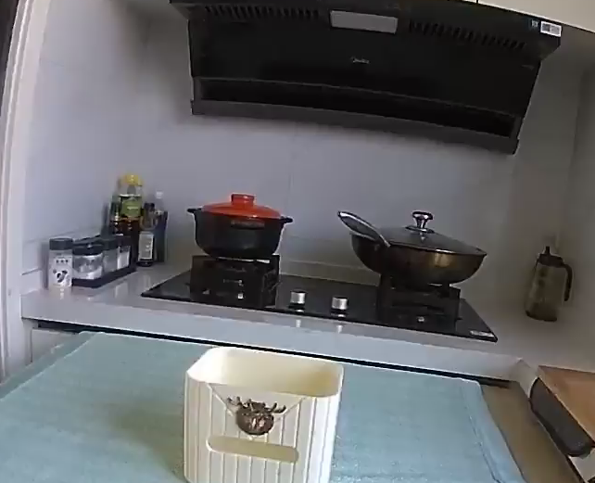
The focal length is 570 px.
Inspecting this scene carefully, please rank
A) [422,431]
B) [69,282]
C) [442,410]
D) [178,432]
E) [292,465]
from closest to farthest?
[292,465]
[178,432]
[422,431]
[442,410]
[69,282]

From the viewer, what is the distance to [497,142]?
1449 millimetres

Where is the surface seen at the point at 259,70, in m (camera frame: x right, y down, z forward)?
(-0.102, -0.451, 1.449)

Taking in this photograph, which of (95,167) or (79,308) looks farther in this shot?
(95,167)

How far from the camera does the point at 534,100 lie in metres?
1.50

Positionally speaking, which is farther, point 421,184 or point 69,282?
point 421,184

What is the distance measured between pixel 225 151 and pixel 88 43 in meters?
0.52

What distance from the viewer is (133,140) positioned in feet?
5.40

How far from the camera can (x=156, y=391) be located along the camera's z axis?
825 mm

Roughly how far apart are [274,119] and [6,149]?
28.95 inches

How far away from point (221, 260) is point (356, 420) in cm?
65.1

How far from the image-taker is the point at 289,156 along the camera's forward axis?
160.9cm

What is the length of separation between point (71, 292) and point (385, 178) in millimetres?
881

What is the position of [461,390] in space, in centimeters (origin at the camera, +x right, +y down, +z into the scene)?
(28.8, 25.7, 94.6)

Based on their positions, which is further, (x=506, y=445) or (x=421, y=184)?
(x=421, y=184)

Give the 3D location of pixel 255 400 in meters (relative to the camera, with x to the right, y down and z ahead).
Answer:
(-0.043, 0.156, 0.547)

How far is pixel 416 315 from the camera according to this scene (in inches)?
48.49

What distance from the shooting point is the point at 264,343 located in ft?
3.47

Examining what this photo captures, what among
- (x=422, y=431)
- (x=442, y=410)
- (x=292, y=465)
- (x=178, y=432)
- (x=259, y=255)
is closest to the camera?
(x=292, y=465)

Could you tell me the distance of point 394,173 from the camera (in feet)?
5.17

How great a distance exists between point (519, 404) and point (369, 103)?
2.860 ft

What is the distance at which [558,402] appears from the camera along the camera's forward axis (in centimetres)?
75.7

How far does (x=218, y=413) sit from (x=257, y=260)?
0.81 meters
